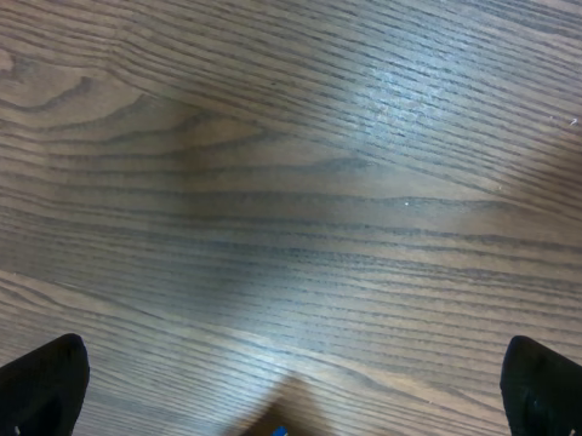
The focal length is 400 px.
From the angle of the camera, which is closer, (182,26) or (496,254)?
(182,26)

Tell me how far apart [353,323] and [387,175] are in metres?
0.090

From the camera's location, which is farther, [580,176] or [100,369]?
[100,369]

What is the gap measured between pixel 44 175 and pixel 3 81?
50 millimetres

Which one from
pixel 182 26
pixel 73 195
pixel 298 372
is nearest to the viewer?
pixel 182 26

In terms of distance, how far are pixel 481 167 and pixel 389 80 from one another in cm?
6.6

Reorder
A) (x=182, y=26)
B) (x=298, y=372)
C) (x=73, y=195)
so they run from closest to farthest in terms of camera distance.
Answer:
(x=182, y=26)
(x=73, y=195)
(x=298, y=372)

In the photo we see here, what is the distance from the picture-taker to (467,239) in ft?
0.709

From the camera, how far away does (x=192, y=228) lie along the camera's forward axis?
218 mm

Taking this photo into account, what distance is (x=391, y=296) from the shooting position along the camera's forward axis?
0.746ft

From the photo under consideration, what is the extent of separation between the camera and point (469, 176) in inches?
8.11

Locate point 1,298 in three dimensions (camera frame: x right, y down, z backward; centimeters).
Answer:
(-17.5, 4.9, -23.5)

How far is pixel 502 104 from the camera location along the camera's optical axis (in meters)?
0.195

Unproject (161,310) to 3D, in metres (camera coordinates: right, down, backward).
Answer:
(-0.077, 0.055, -0.234)

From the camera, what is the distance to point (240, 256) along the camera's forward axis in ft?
0.731

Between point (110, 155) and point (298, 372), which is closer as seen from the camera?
point (110, 155)

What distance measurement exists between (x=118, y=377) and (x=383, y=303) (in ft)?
0.570

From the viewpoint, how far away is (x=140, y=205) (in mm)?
215

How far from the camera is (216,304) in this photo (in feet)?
0.761

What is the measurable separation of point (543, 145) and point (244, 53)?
0.519 ft

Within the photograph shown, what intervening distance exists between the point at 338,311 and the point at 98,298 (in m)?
0.143

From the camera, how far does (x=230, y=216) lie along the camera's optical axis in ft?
0.708

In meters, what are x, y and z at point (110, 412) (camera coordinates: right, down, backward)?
(-0.119, 0.129, -0.258)
